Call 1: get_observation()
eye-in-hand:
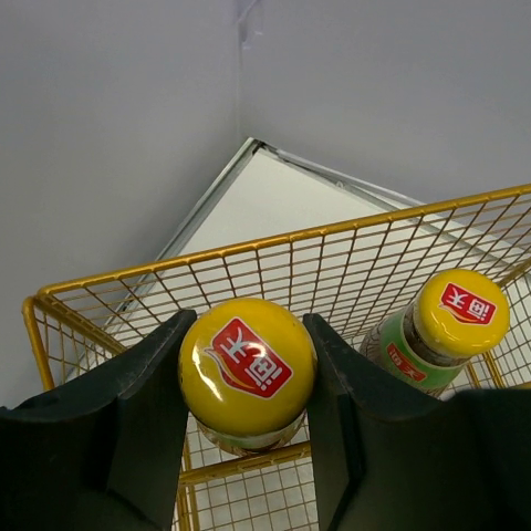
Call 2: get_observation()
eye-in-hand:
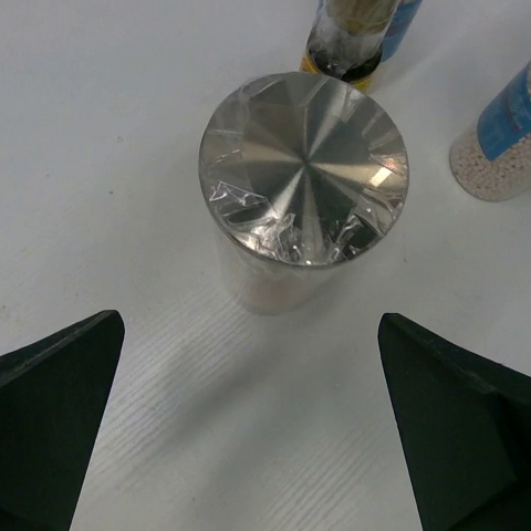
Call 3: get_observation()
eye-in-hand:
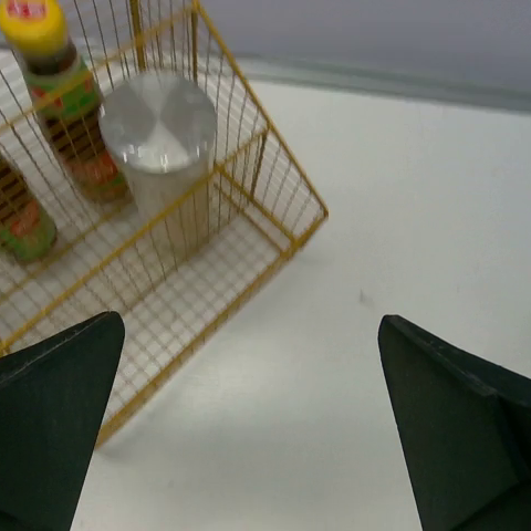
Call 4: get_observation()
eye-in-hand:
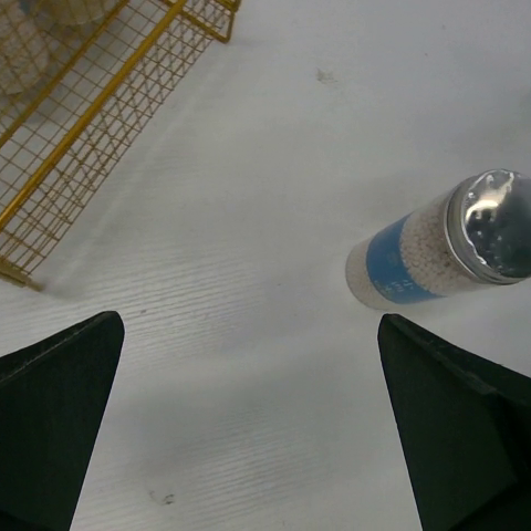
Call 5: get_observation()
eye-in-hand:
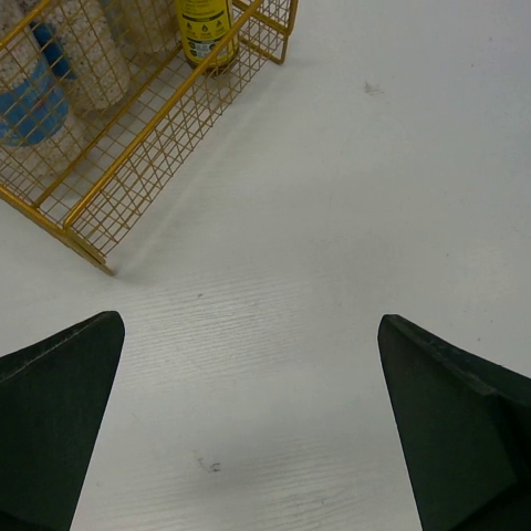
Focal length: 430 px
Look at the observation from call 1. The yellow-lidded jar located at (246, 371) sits 2.0 in from the gripper's fingertips.
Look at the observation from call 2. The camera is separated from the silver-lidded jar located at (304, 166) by 5.3 in.
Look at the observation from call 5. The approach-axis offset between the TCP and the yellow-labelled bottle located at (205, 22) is 9.5 in.
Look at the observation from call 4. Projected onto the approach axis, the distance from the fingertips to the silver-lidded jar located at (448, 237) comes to 2.6 in.
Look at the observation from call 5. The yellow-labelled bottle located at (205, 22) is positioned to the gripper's left.
